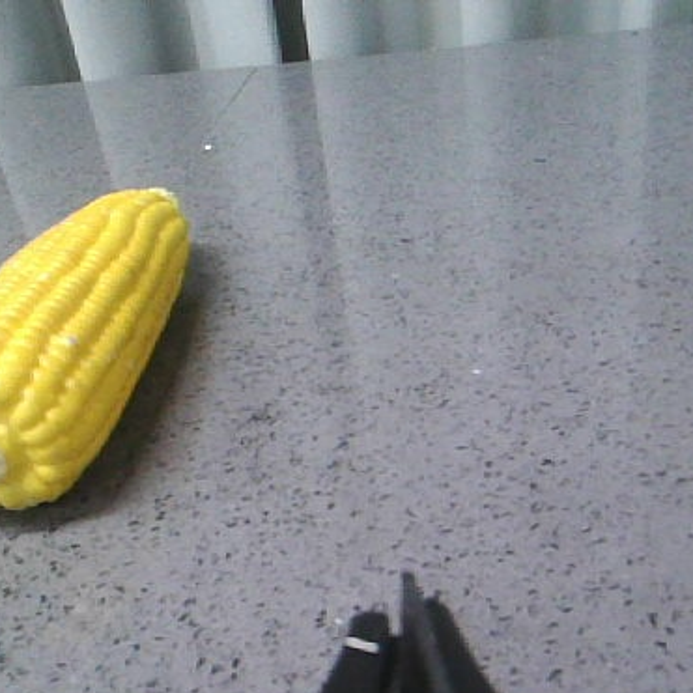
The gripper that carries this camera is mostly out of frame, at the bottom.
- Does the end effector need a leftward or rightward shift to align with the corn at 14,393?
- Left.
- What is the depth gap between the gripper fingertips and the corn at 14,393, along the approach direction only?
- About 11.1 centimetres.
